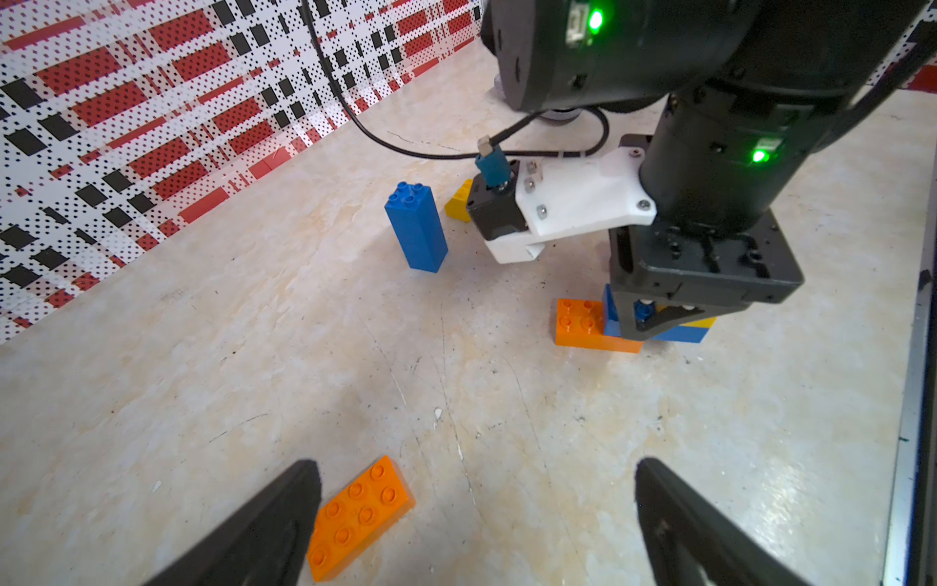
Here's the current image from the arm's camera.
Q: How would you describe where the lego near [372, 503] is, relative to the fingers, on all three gripper axes? Use m. Use a full sentence.
A: Your fingertips get to the lego near [372, 503] if you move the hand 0.063m to the left, 0.115m down and 0.064m forward.
Q: Would the gripper have to move left or right to meet the orange brick near [580, 322]? Use a full sentence.
A: To reach the orange brick near [580, 322], the hand has to go right.
Q: Tell me whether the jaws would still fall short of the orange brick near [580, 322] once pushed 0.1m along their axis. (Y/N)
A: Y.
